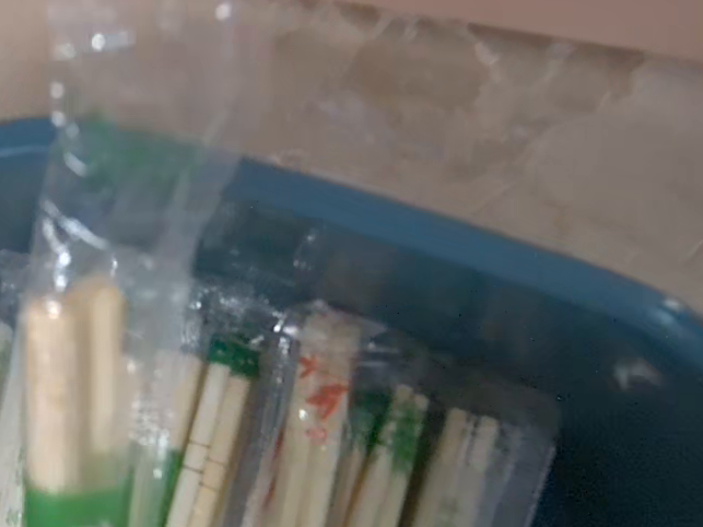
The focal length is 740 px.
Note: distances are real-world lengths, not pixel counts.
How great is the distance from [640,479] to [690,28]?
0.287ft

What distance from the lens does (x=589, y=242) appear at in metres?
0.195

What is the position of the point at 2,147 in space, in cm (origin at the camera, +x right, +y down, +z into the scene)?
(-5.3, -1.8, 10.9)

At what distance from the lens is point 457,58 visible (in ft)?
0.650

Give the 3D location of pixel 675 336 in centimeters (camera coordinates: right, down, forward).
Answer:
(4.0, 1.0, 12.2)

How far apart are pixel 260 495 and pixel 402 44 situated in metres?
0.104

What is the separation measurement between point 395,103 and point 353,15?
0.022 metres

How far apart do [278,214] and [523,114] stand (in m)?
0.094

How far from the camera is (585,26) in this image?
192 mm

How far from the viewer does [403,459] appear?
164 millimetres

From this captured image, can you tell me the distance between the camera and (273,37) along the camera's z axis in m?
0.192

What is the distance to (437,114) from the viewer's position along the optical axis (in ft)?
0.640

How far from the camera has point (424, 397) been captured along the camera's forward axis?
0.167 m

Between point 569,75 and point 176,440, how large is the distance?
0.117 m

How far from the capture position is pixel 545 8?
0.612 ft

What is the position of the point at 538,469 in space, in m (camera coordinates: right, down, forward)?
(0.035, 0.040, 0.170)

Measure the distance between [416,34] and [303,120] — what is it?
0.031 meters

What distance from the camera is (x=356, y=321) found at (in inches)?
6.32
